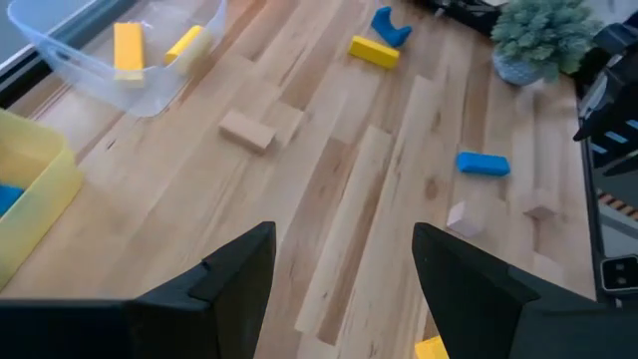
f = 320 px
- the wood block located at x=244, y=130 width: 3.2 centimeters.
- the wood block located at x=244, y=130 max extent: 6.2 centimeters.
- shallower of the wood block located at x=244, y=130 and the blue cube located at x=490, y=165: The wood block.
